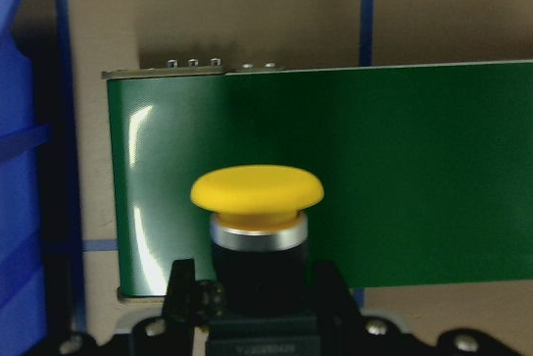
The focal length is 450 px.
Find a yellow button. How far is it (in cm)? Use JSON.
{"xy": [252, 196], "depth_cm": 13.5}
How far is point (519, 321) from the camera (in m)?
0.40
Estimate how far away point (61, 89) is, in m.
0.37
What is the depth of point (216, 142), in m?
0.30
